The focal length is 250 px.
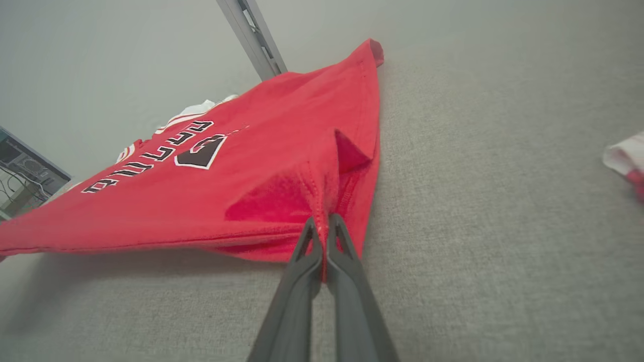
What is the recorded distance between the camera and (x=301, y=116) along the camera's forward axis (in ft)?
0.786

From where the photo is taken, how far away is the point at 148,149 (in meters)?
0.291

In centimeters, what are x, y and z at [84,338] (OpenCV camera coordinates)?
(-17.9, 10.5, 17.9)

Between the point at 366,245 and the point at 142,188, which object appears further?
the point at 142,188

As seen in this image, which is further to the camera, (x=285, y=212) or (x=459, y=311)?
(x=285, y=212)

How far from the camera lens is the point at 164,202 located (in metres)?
0.211

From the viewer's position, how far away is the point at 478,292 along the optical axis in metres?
0.106

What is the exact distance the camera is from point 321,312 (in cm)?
12.2

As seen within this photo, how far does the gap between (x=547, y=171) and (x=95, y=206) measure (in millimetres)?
358

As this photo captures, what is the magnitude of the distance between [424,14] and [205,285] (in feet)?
2.060

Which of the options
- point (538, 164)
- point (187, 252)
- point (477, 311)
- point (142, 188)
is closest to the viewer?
point (477, 311)

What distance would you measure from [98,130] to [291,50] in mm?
719

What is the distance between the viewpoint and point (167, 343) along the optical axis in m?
0.149

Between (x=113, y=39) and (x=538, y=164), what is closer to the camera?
(x=538, y=164)

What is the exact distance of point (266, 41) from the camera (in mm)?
579

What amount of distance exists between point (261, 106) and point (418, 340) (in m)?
0.274

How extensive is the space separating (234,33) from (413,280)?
659 mm

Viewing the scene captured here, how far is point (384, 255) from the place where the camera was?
131 millimetres

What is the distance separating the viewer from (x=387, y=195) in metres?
0.153

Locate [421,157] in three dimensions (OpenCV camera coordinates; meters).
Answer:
(0.067, -0.029, 0.164)

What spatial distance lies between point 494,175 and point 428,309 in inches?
3.32

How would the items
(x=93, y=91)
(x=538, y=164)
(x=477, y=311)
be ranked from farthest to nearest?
(x=93, y=91), (x=538, y=164), (x=477, y=311)

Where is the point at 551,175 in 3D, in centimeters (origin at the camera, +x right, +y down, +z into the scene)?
(12.1, -1.4, 12.5)
